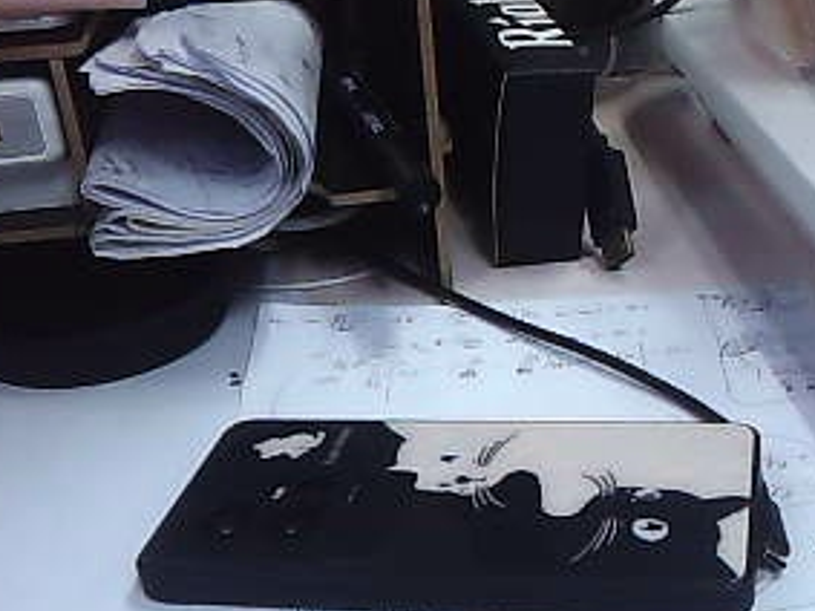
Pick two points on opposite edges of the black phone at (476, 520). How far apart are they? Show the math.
Real size ≈ 16.6 cm
Opposite edges: (165, 518), (759, 522)
Size in pixels = √((759 - 165)² + (522 - 518)²) = 594 px
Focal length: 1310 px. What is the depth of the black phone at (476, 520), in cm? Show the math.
Distance = focal length × real size / size in pixels = 1310 × 16.6 / 594 = 36.6 cm
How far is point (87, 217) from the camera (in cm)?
47.2
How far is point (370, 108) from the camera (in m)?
0.507
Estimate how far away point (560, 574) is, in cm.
33.5
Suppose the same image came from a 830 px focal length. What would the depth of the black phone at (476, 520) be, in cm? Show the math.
Distance = focal length × real size / size in pixels = 830 × 16.6 / 594 = 23.2 cm
